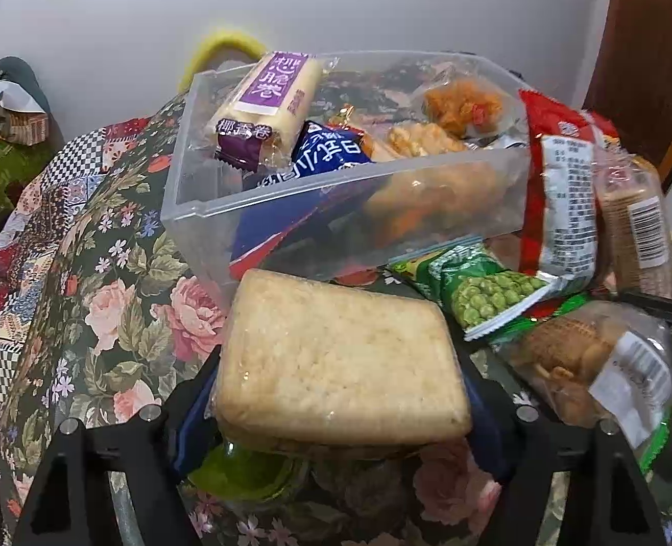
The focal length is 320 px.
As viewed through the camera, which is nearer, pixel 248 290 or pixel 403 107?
pixel 248 290

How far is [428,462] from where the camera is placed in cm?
10.8

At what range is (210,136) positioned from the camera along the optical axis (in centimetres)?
13.0

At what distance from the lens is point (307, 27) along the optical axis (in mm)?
991

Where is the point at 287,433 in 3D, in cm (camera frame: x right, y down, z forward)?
(-1.2, 4.0, 7.0)

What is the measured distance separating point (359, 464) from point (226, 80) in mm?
250

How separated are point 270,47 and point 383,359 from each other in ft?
4.478

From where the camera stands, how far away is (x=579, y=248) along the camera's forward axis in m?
0.120

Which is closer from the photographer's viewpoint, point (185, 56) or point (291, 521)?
point (291, 521)

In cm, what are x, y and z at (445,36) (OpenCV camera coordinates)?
(51.1, -111.2, 110.4)

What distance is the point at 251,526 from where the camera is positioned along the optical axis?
9.9cm

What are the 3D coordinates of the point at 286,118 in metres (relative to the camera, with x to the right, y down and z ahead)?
(-0.025, -0.076, 0.141)

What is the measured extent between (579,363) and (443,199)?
9.4 centimetres

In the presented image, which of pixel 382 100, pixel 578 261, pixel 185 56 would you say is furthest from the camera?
pixel 185 56

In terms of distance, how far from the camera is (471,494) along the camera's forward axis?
0.321 ft

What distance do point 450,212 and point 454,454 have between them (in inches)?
4.44

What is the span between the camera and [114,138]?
23.31 inches

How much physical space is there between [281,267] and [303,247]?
0.018 metres

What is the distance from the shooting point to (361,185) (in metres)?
0.114

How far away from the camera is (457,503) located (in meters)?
0.096

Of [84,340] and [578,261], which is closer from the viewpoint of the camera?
[578,261]

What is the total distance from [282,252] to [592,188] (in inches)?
6.20

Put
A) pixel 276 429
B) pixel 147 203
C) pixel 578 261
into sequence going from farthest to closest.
pixel 147 203 → pixel 578 261 → pixel 276 429
